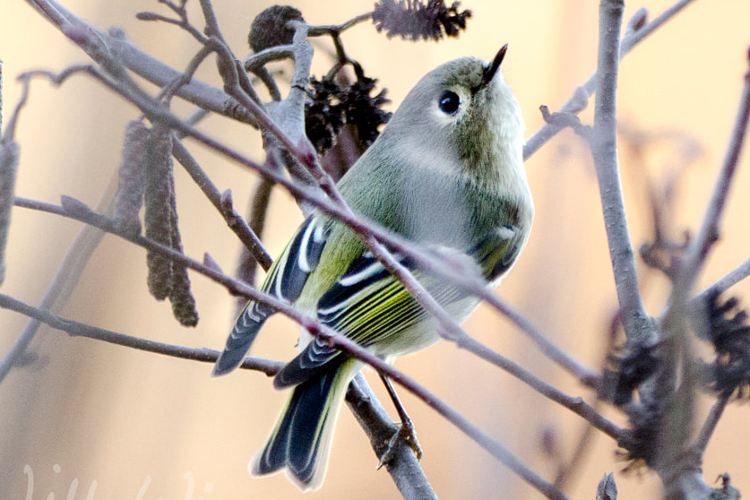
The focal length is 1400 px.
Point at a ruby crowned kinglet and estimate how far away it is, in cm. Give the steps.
Pixel: (418, 201)
Opposite edges: (253, 473), (504, 47)
Apparent size = √((504 − 253)² + (473 − 47)²) = 494 px
Real size ≈ 10.0 cm
Distance from the camera = focal length × real size / apparent size = 1400 × 10.0 / 494 = 28.3 cm
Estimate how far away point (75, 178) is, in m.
0.304
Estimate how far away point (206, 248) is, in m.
0.364
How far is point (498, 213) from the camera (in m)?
0.296
